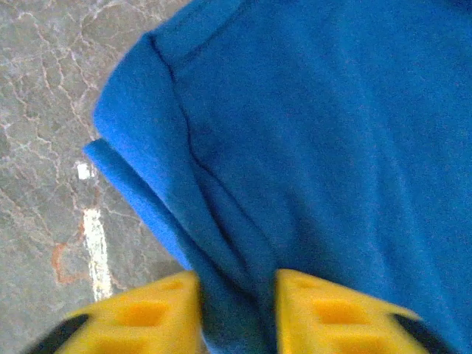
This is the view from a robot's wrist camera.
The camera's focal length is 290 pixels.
Question: What movement along the gripper's own three axes takes its tips to the blue cloth at 279,133? Round it.
Answer: Right 1 centimeter, then up 4 centimeters, then forward 3 centimeters.

